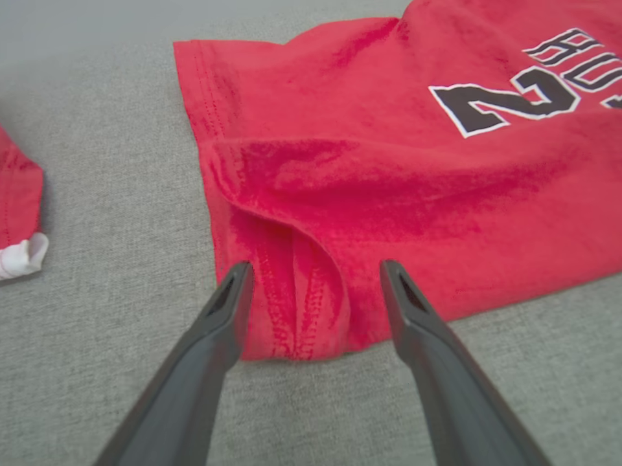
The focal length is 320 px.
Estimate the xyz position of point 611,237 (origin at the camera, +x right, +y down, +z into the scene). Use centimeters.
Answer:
(13.2, 0.2, 13.1)

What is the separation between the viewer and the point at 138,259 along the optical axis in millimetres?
146

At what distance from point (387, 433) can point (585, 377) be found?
0.251 ft

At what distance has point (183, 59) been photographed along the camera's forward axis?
0.196 metres

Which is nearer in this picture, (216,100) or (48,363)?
(48,363)

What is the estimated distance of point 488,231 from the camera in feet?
0.446

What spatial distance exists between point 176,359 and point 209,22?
32.0 cm

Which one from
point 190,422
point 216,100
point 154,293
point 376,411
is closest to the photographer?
point 190,422

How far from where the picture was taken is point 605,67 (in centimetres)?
18.7

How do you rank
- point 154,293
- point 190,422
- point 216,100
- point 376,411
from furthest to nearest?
point 216,100 → point 154,293 → point 376,411 → point 190,422

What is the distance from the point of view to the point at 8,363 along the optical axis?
128 mm

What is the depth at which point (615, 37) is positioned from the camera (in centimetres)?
19.9

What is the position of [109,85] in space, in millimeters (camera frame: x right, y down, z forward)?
(-145, -106, 230)

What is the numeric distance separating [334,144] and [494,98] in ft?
0.377

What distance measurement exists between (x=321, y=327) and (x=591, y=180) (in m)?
0.146

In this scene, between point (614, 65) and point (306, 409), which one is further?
point (614, 65)

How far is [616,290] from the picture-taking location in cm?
12.4

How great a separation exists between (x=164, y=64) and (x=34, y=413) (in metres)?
0.231

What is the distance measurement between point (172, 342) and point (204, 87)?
142 mm

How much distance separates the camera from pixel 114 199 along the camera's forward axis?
16.5 centimetres

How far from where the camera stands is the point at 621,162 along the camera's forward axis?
14.6cm

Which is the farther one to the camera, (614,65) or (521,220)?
(614,65)

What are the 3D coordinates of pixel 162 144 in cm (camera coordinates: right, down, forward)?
(-8.4, -5.0, 18.4)
